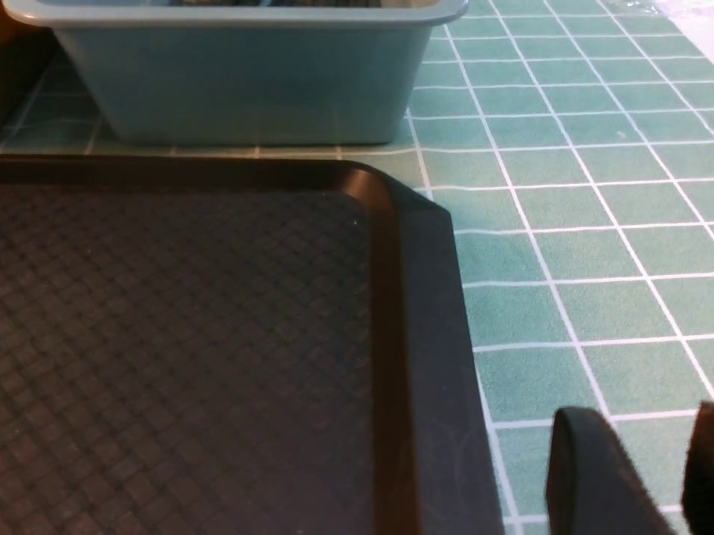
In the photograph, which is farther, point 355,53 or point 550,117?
point 550,117

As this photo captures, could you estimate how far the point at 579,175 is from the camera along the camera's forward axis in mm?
398

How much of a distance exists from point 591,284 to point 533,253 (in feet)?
0.111

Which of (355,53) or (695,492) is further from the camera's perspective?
(355,53)

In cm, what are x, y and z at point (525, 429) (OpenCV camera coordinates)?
(6.7, 6.5, 26.5)

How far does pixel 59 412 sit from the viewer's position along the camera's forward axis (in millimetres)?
262

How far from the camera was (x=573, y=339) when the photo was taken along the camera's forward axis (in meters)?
0.301

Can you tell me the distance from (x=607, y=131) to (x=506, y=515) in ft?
0.954

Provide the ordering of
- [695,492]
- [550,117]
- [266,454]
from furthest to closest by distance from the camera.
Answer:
[550,117] → [266,454] → [695,492]

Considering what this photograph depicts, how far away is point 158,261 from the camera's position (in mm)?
326

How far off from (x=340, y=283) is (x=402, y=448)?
10.3 cm

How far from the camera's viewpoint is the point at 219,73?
0.364 meters

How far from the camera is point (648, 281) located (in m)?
0.331

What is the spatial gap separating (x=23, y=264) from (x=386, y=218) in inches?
6.72

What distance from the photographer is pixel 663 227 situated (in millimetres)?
363

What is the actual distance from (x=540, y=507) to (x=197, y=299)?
0.170 meters

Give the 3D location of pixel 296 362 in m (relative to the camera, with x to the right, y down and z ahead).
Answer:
(-0.025, 0.040, 0.282)

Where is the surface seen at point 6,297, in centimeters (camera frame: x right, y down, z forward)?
(-15.2, 1.3, 30.6)

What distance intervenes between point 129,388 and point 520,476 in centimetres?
15.5

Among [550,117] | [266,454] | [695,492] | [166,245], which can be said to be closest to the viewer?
[695,492]

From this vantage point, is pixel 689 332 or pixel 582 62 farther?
pixel 582 62

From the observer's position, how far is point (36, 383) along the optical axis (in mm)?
271

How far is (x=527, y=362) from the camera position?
290 millimetres
